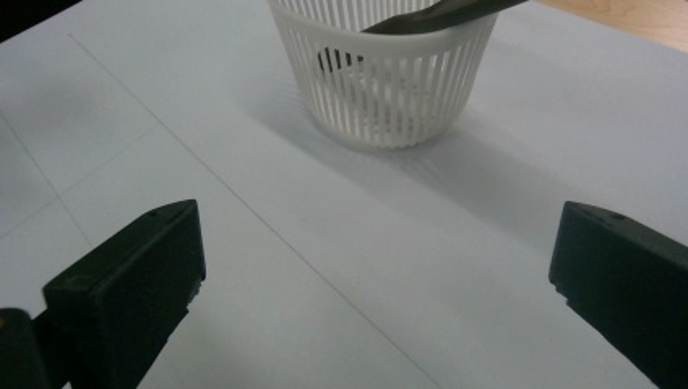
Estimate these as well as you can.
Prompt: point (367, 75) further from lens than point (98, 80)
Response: No.

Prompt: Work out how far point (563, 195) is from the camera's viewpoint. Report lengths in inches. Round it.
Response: 8

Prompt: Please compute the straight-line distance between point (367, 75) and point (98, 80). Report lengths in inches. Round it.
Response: 11

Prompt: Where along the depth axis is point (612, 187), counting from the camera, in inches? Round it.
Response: 8

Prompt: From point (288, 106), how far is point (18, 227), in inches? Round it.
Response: 8

